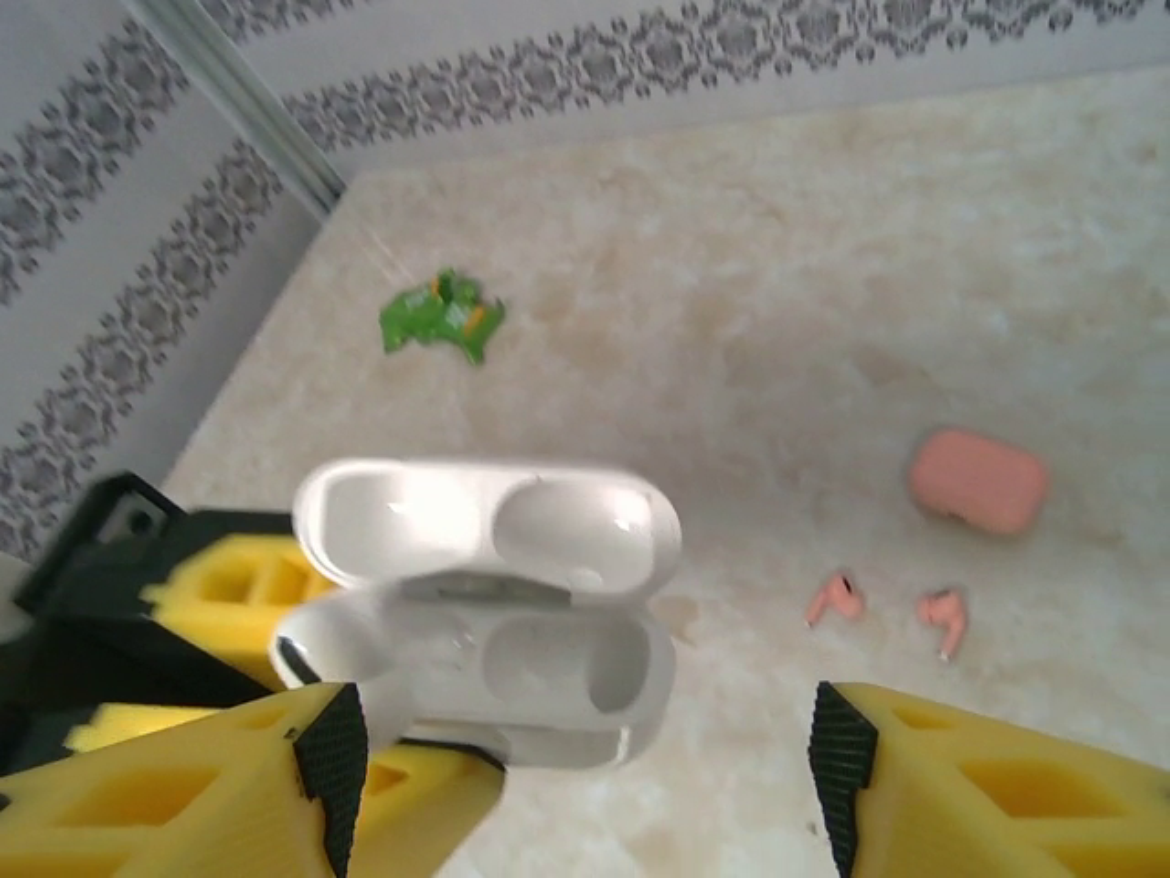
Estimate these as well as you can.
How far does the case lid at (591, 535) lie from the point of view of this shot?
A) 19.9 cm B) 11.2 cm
B) 11.2 cm
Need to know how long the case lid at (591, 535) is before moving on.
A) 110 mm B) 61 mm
B) 61 mm
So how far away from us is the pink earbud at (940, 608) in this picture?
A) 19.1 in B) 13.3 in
B) 13.3 in
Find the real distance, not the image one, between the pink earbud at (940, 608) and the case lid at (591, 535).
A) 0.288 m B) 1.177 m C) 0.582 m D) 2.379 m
A) 0.288 m
